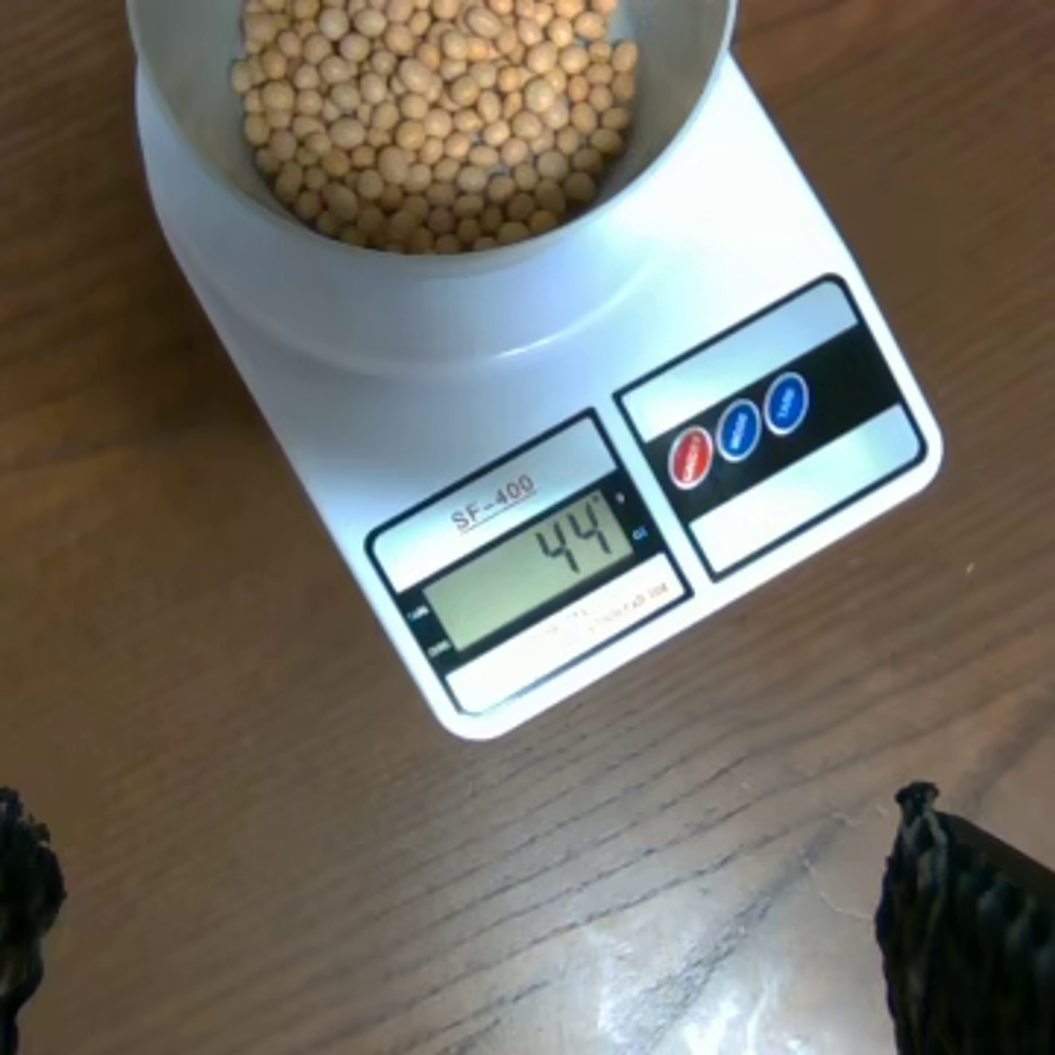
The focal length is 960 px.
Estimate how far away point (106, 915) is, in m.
0.254
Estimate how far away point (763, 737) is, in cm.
26.0
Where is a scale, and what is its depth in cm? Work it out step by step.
Position in the image: (569, 485)
Edge pixels: (273, 432), (784, 145)
Size in pixels = √((784 - 273)² + (432 - 145)²) = 586 px
True size ≈ 15.2 cm
Distance = focal length · true size / size in pixels = 960 · 15.2 / 586 = 24.9 cm
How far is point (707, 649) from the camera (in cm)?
26.1
